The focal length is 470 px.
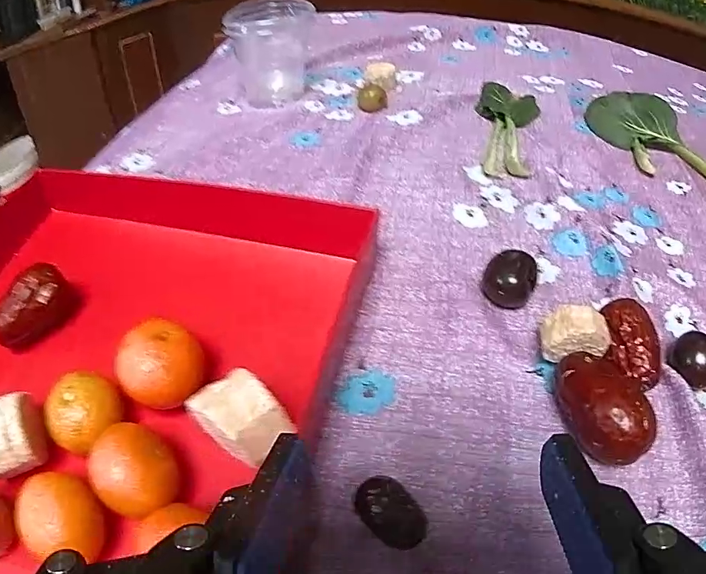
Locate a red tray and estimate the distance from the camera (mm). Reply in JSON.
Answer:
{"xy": [213, 231], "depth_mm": 253}

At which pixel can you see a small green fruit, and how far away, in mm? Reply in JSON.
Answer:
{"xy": [372, 98], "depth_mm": 360}

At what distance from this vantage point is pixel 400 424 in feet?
0.585

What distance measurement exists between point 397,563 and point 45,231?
0.283 metres

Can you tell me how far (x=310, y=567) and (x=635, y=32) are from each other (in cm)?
142.6

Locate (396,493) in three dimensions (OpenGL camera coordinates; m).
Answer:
(0.013, -0.068, -0.144)

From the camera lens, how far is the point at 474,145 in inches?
12.79

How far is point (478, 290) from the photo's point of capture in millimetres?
225

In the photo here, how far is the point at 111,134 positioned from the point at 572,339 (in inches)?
60.41

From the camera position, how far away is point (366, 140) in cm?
32.9

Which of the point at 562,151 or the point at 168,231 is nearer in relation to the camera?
the point at 168,231

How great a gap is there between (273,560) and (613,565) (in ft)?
0.212

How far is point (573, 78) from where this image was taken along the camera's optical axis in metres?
0.444

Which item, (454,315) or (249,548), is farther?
(454,315)

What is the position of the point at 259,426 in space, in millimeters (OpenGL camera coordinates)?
(-32, -45, -149)

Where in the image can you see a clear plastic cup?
(268, 51)

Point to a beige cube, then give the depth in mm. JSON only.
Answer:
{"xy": [574, 333], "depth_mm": 175}

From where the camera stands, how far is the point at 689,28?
936 millimetres

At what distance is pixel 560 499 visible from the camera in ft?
0.297

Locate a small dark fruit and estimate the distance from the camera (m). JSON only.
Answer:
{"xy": [391, 512], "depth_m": 0.139}

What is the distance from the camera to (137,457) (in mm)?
139

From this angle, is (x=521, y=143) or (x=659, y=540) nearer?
(x=659, y=540)
